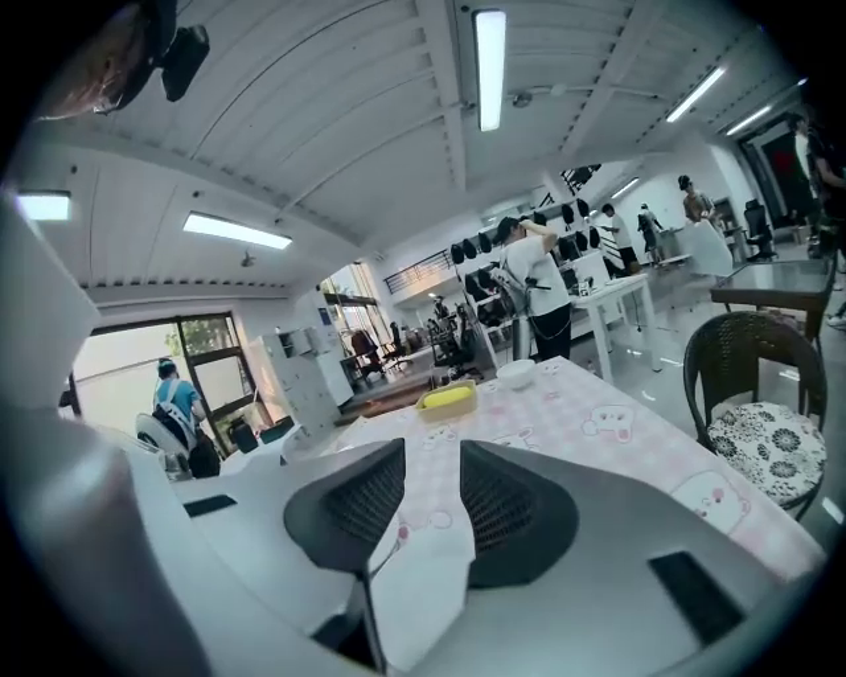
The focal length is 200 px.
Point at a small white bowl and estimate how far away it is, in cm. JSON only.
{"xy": [516, 374], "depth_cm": 45.3}
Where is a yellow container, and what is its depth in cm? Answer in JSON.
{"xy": [436, 405], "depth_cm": 48.7}
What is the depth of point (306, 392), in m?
2.97
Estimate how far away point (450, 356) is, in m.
2.79
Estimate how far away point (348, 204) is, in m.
2.33
